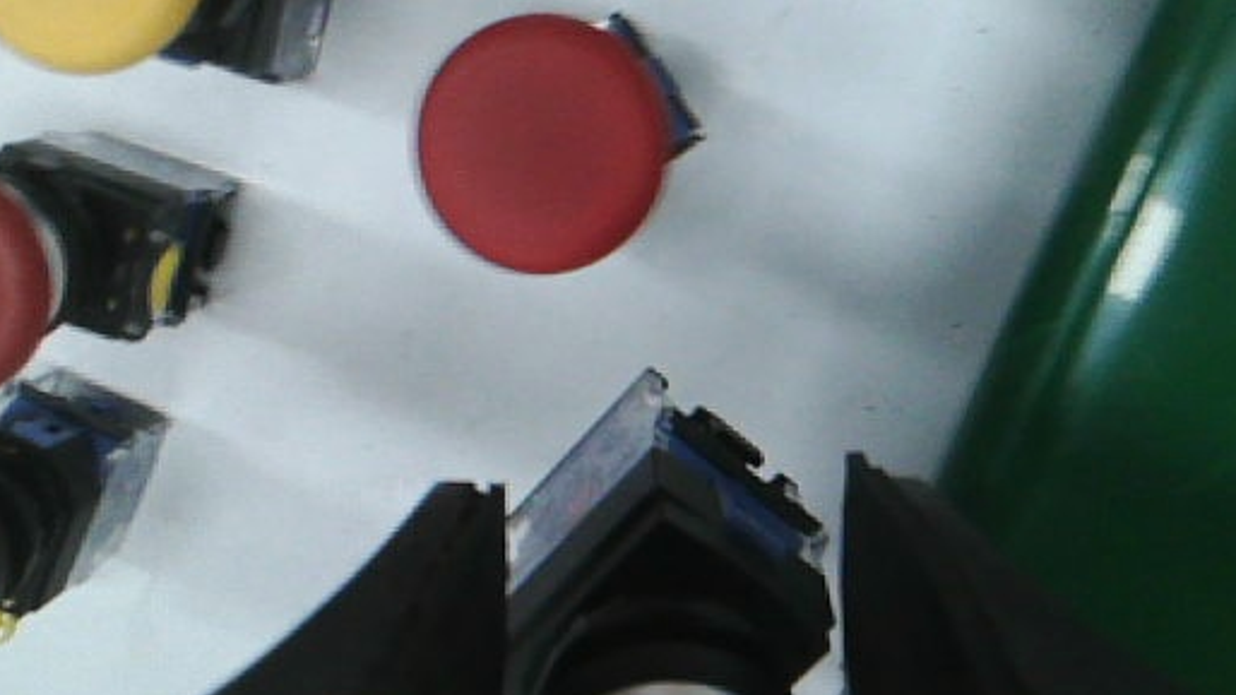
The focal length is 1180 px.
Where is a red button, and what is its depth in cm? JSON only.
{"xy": [542, 128], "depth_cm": 17.3}
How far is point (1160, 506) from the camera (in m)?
0.18
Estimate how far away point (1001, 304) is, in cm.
24.8
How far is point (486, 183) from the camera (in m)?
0.17
